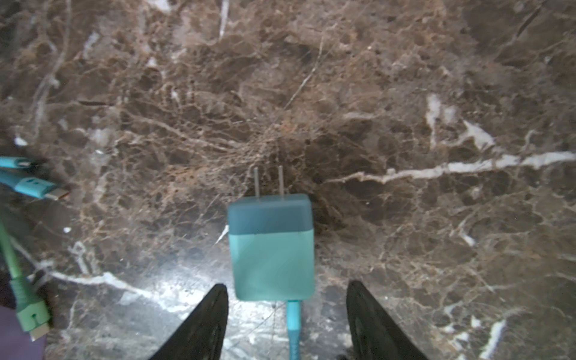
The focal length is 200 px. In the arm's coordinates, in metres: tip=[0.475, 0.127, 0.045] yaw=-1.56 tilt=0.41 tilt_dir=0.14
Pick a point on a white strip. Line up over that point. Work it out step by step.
White strip: at (499, 325)
Where the gripper would land: (286, 290)
Offset right in the image ≈ 0.126 m
Offset up in the image ≈ -0.035 m
Image right, in the arm's axes = (cos(yaw), sin(yaw)) = (cos(-1.56), sin(-1.56)) = (0.011, -1.000)
Image up, in the arm's axes = (-sin(yaw), cos(yaw)) = (1.000, 0.011)
Move = offset right × image right + offset up × image up = 0.126 × (0.011, -1.000) + (-0.035) × (1.000, 0.011) = (-0.034, -0.126) m
Target = tip + move = (0.475, 0.127) + (-0.034, -0.126) = (0.441, 0.001) m
Length of the move = √((-0.034)² + (-0.126)²) = 0.131 m
Already lined up (within 0.02 m)? 0.131 ≥ 0.02, so no
